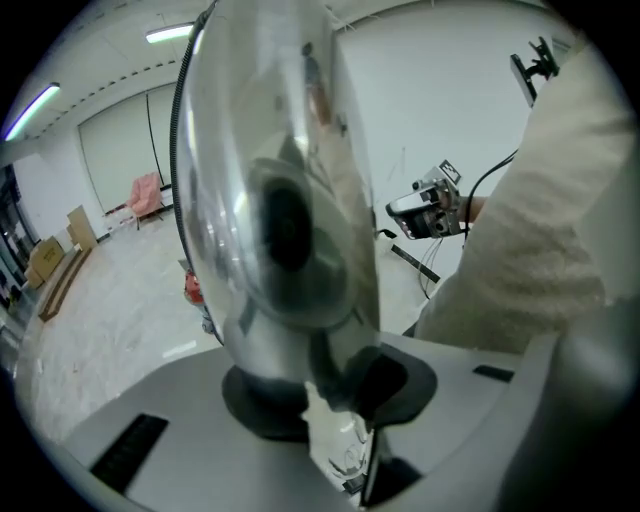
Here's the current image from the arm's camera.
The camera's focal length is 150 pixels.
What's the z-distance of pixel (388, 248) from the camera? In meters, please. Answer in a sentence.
It's roughly 1.62 metres from the lens.
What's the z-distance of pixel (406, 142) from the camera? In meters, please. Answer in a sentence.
It's roughly 1.12 metres from the lens.
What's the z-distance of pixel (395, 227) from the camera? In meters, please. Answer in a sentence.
It's roughly 1.56 metres from the lens.
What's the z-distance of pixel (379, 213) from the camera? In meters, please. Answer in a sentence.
It's roughly 1.66 metres from the lens.
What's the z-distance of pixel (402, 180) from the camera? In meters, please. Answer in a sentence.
It's roughly 1.32 metres from the lens.
